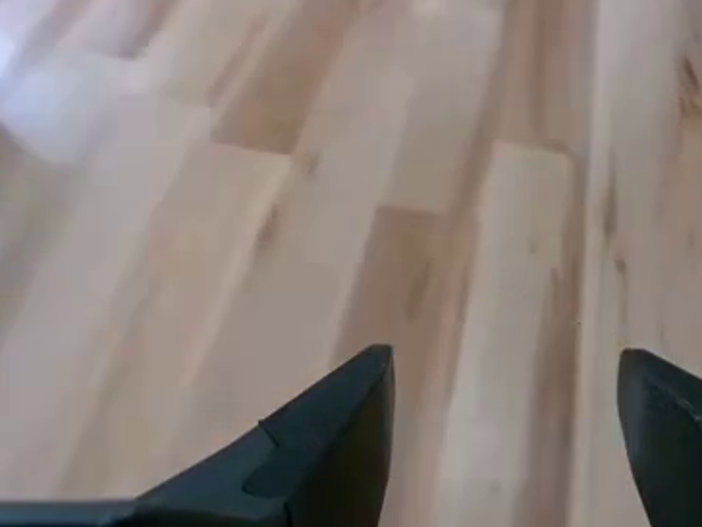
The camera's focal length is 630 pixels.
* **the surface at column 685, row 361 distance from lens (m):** 0.217
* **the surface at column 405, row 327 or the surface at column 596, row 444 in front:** surface at column 596, row 444
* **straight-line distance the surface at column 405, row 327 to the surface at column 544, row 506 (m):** 0.080
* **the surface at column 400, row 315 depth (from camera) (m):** 0.237
